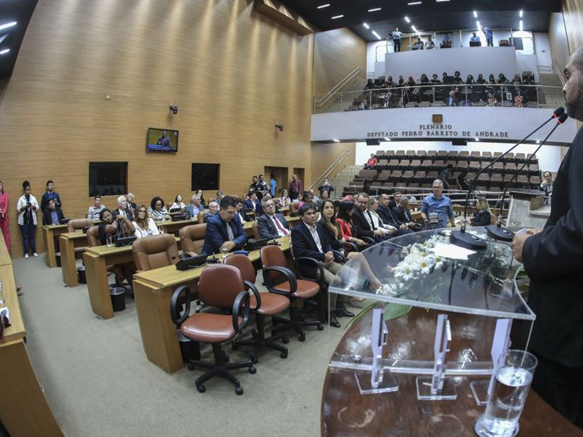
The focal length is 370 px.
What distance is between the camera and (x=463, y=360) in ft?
4.02

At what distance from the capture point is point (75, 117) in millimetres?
9113

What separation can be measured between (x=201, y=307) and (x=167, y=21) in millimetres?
9593

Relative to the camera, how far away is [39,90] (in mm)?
8544

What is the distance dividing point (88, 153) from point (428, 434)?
10214 mm

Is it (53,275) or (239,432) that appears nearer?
(239,432)

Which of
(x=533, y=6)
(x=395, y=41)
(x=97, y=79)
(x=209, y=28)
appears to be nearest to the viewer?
(x=97, y=79)

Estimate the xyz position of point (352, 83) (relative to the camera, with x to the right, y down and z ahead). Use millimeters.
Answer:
(3282, -7218, 19618)

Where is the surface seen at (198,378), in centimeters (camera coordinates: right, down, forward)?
(-77, 134, 319)

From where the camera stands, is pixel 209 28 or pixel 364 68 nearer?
pixel 209 28

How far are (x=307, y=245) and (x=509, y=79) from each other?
17.2m

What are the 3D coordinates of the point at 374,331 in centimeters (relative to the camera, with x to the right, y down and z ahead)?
(26, 35, 116)

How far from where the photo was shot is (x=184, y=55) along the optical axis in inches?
446

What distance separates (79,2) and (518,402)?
11285 millimetres

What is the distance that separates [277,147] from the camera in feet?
48.3

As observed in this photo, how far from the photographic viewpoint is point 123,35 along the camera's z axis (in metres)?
9.84

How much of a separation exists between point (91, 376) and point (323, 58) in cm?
1698

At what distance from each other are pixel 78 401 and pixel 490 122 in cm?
1449

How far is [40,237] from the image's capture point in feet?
29.2

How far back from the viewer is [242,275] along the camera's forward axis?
153 inches

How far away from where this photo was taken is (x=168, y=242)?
192 inches

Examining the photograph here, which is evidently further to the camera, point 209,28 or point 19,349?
point 209,28

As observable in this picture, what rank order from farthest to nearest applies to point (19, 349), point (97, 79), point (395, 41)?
point (395, 41), point (97, 79), point (19, 349)
